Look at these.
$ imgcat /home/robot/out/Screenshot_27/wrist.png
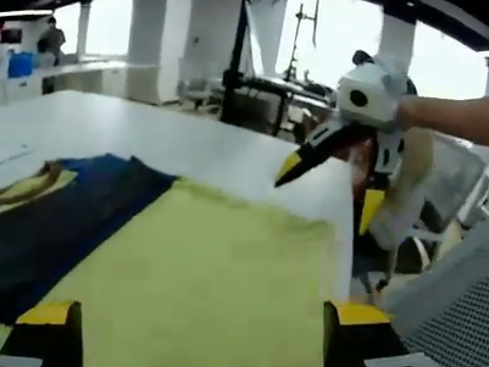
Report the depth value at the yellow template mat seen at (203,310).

Somewhere near 19.5 centimetres.

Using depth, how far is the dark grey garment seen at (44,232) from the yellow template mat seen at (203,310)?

Roughly 18.6 centimetres in a straight line.

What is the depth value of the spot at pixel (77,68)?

About 231.8 centimetres.

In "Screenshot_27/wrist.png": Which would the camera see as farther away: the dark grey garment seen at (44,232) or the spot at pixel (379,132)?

The more distant is the spot at pixel (379,132).

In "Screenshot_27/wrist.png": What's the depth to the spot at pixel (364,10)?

It's about 345.2 centimetres away.

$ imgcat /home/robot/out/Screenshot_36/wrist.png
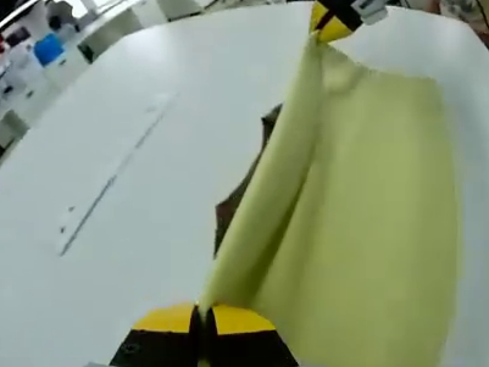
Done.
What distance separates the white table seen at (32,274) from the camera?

The depth is 24.4 centimetres.

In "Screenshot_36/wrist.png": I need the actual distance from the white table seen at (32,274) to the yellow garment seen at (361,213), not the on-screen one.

38.6 centimetres or so.

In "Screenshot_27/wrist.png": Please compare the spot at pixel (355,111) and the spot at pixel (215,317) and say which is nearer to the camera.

The spot at pixel (215,317) sits closer.

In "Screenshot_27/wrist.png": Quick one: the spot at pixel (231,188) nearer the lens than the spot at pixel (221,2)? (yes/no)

yes

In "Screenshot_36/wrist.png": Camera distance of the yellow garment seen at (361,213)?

18.1 centimetres, roughly.

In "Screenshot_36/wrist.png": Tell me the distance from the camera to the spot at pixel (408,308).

I'd estimate 13.2 centimetres.

